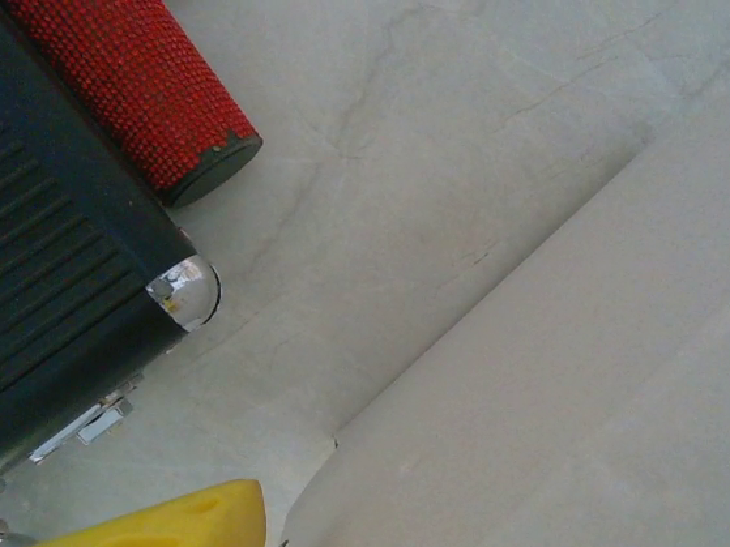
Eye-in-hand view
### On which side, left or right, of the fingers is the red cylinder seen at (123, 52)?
left

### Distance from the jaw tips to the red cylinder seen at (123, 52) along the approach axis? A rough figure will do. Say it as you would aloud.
nine centimetres

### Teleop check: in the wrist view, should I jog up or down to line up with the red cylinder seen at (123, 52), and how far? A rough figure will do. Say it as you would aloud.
up by eight centimetres

